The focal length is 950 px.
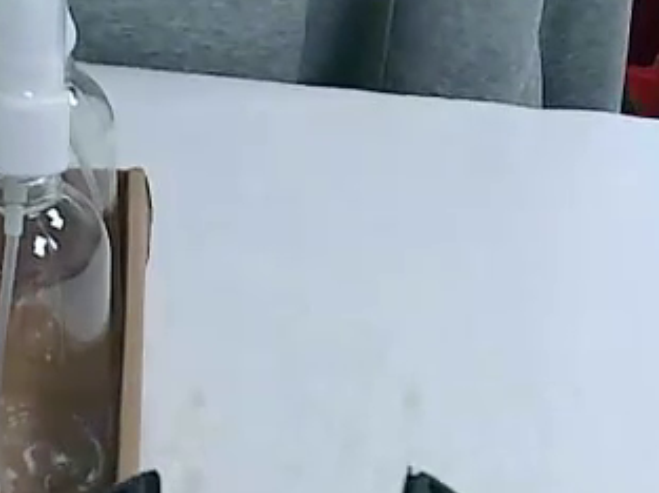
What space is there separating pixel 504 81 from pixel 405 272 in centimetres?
19.2

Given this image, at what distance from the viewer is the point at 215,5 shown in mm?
488

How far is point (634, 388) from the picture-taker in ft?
1.116

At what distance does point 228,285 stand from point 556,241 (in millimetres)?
141

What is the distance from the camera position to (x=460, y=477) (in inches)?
11.79

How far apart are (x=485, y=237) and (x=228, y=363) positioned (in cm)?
13.1

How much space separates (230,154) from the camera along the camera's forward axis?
1.381 feet

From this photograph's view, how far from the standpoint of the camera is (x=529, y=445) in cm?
31.3

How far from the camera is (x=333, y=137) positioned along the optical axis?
442 mm

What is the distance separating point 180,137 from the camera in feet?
1.402

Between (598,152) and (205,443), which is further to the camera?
(598,152)

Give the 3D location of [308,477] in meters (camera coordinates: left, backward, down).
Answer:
(0.006, -0.292, 0.072)

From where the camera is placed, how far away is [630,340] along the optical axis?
1.183ft

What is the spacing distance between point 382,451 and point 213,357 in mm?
68

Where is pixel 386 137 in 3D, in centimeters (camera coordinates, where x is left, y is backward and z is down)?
(-2.6, -44.8, -4.9)

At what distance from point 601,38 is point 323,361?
30.5 centimetres

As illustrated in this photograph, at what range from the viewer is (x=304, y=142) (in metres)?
0.438

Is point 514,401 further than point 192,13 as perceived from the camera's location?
No

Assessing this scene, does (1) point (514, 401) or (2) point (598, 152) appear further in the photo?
(2) point (598, 152)

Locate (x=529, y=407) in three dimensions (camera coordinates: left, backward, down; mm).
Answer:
(-68, -327, 55)

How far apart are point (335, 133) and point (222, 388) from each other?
6.64 inches
